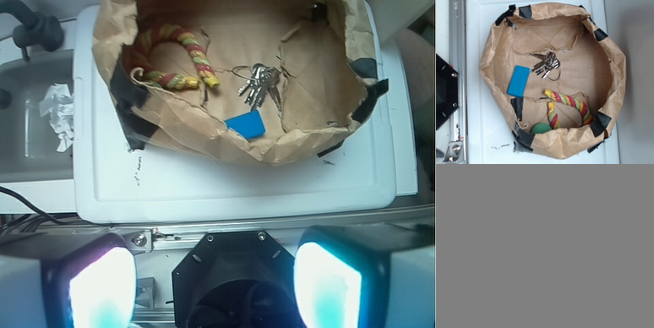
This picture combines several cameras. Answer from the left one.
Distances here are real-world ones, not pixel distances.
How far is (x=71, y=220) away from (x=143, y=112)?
8.41 inches

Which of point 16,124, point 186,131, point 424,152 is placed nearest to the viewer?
point 186,131

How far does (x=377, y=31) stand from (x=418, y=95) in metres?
0.105

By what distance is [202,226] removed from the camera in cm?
27.5

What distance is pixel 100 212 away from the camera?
0.277m

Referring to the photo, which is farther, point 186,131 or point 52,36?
point 52,36

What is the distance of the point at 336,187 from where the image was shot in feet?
0.894

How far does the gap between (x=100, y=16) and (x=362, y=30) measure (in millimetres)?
224

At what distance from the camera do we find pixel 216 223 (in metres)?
0.274

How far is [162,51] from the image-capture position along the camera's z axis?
0.285 meters

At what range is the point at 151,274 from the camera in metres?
0.279

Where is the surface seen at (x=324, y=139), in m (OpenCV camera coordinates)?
(0.086, -0.021, 0.163)

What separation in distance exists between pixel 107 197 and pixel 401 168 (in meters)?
0.380

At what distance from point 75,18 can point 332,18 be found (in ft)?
1.135

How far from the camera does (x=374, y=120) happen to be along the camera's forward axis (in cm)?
27.7

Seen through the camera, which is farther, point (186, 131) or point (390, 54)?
point (390, 54)

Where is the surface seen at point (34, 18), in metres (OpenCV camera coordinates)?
(-0.227, -0.195, 0.262)

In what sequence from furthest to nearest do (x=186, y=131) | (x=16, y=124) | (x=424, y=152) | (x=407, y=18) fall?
(x=16, y=124), (x=424, y=152), (x=407, y=18), (x=186, y=131)

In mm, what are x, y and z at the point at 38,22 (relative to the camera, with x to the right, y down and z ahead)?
(-225, -191, 269)

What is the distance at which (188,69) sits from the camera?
0.928 ft

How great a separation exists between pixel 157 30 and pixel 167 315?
35.7 centimetres

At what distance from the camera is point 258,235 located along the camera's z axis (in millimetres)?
258
